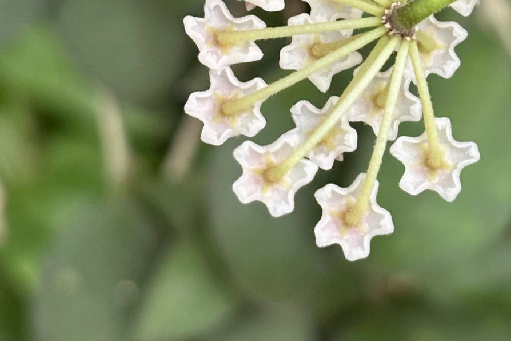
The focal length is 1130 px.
Checking: how far is the crown of flower at (x=334, y=55) from my camera right now (mm)? No need to be exact.
Answer:
109 mm
I need the length of the fuzzy stem at (x=380, y=138). I need it in mm. No need to be exact.
Answer:
18 mm
Please give distance of the blurred green leaf at (x=483, y=181) from the white star-shaped flower at (x=432, y=166). I need it in mm. No need to be exact.
Answer:
71 mm
